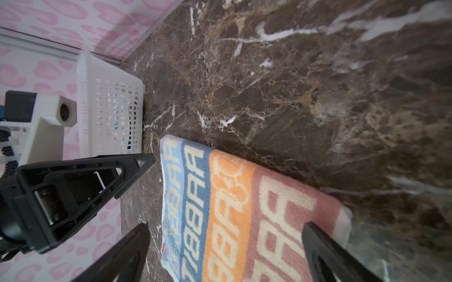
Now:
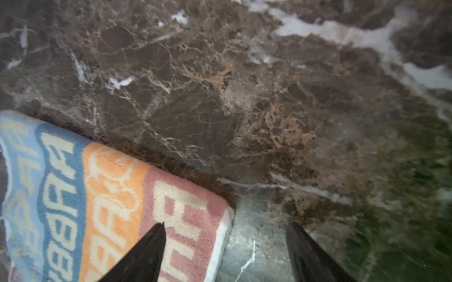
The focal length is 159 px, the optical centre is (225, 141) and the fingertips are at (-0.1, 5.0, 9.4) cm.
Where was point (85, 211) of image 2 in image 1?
[209, 202]
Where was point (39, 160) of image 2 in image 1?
[180, 165]
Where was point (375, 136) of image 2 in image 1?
out of view
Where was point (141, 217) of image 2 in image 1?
[252, 209]
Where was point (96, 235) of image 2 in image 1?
[216, 223]
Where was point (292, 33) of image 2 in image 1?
[380, 33]
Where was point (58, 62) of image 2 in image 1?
[190, 119]
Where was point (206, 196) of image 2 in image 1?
[314, 195]
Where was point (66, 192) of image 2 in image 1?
[200, 186]
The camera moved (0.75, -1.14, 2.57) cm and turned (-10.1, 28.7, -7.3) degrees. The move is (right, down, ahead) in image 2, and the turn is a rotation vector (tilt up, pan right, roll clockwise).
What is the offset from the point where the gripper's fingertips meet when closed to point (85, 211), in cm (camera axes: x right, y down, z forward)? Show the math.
Same point in image 1: (209, 202)
Lens distortion: small, but non-square pixels can throw off triangulation
Estimated depth ≈ 15.3 cm
Right of the camera ≈ -13.6 cm
Down from the camera ≈ 6.3 cm
From the fingertips = (right, down, depth) - fingertips = (-13.6, 6.3, 15.3) - (-0.1, 5.0, 9.4) = (-13.5, 1.3, 5.9) cm
Between the fingers? no
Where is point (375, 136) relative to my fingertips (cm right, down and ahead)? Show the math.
Same point in image 1: out of view, so can't triangulate
Estimated depth ≈ 8.4 cm
Right of the camera = (x - centre x) × depth / focal length = (375 - 225) × 8.4 / 159 = 7.9 cm
Down from the camera = (y - centre y) × depth / focal length = (136 - 141) × 8.4 / 159 = -0.3 cm
From the fingertips = (right, down, depth) - fingertips = (7.9, -0.3, 8.4) - (-0.1, 5.0, 9.4) = (8.0, -5.3, -1.0) cm
Between the fingers? no
